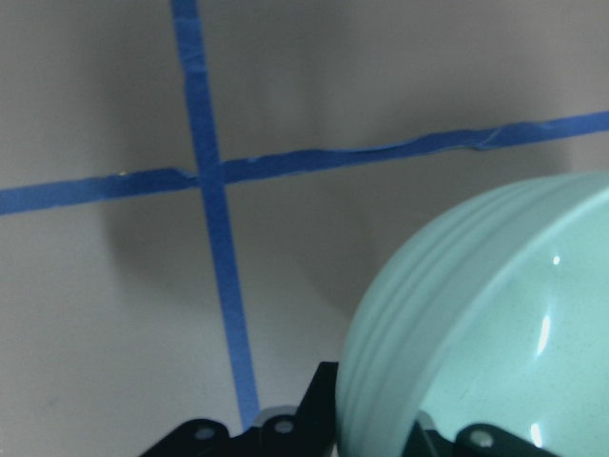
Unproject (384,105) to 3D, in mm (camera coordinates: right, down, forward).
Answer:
(36, -57, 201)

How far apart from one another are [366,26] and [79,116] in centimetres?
12.5

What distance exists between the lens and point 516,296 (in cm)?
18.1

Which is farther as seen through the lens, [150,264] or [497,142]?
[497,142]

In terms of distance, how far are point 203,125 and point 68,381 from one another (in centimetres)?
12.8

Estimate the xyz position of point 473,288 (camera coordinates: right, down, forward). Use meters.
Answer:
(0.037, 0.013, 0.099)

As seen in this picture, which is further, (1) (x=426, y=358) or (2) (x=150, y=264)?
(2) (x=150, y=264)

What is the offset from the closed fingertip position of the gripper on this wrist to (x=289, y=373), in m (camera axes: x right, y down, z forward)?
(-0.021, 0.014, 0.059)

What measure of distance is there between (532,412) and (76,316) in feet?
0.658

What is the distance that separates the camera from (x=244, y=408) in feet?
0.713

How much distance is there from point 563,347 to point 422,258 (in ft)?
0.365

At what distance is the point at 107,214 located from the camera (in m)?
0.184

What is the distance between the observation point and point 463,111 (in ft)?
0.693

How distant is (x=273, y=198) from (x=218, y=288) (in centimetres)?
4.8

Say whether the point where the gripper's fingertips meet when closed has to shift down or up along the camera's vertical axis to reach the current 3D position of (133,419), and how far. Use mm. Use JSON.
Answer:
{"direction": "down", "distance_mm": 31}

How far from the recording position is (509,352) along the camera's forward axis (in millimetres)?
185

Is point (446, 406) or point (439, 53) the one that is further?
point (439, 53)

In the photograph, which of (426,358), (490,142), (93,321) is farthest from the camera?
(490,142)

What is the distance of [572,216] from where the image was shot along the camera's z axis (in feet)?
0.333

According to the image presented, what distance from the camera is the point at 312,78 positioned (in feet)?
0.629

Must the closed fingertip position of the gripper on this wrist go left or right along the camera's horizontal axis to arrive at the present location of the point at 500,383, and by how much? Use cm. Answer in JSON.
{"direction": "right", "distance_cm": 6.9}

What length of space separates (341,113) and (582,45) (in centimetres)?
13.0

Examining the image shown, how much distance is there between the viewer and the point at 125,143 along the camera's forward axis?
0.180 meters

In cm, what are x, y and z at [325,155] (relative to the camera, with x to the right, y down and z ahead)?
(0.9, -3.4, 20.0)

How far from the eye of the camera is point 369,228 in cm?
21.3

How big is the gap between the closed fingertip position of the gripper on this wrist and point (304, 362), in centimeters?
6.2

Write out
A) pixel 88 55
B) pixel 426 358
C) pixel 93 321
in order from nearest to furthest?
pixel 426 358 < pixel 88 55 < pixel 93 321
